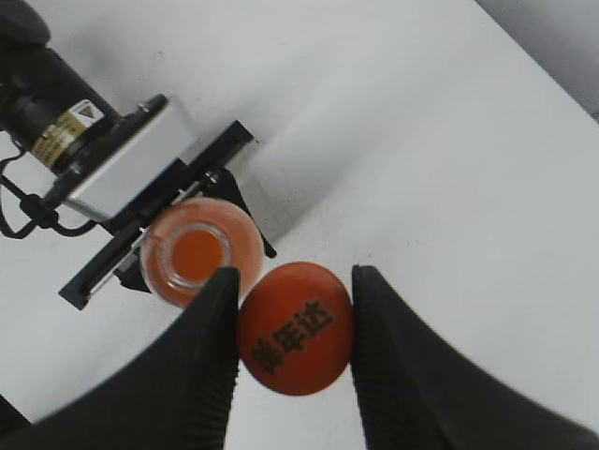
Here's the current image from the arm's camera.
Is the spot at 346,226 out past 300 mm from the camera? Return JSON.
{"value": true}
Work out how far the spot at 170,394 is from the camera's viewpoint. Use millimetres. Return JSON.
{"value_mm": 68}
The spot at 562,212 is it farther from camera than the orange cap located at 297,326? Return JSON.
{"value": true}
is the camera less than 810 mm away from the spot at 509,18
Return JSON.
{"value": true}
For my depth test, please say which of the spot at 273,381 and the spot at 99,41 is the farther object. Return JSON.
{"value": "spot at 99,41"}
